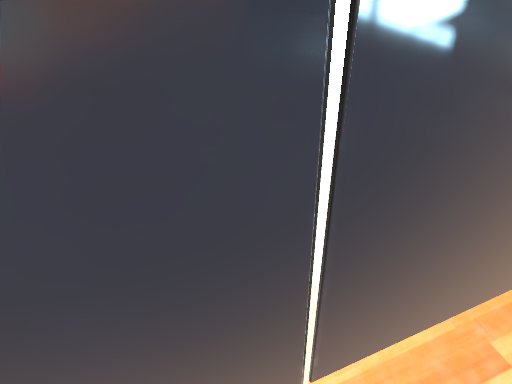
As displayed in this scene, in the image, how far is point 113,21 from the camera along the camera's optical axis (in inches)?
3.78

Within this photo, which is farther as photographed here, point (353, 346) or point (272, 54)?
point (353, 346)

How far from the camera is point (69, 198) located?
4.89 inches

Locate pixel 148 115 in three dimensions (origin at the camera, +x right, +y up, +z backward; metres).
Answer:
(-0.038, 0.027, -0.116)

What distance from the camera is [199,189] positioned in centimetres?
14.4

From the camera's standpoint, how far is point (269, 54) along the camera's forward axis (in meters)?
0.119

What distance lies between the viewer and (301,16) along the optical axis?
11.5 cm

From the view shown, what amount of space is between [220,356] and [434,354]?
0.825m

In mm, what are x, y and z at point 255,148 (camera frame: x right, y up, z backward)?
(0, 19, -142)

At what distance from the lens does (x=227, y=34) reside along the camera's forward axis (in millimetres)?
110

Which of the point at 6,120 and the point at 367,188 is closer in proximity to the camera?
the point at 6,120

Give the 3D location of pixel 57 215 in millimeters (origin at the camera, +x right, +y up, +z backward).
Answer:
(-76, -9, -127)

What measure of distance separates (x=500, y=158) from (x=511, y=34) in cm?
9.3

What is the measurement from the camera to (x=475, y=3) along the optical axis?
139 mm

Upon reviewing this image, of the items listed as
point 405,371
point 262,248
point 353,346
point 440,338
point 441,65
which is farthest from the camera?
point 440,338

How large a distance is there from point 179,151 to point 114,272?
70 millimetres

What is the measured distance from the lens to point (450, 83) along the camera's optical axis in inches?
6.35

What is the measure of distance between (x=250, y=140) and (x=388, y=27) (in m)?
0.070

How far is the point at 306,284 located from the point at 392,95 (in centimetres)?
13.4

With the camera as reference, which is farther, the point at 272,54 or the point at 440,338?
the point at 440,338

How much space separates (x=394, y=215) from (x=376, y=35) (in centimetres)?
12.2

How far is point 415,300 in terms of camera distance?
0.320 meters

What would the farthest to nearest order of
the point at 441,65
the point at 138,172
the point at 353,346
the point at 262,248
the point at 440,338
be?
the point at 440,338 → the point at 353,346 → the point at 262,248 → the point at 441,65 → the point at 138,172
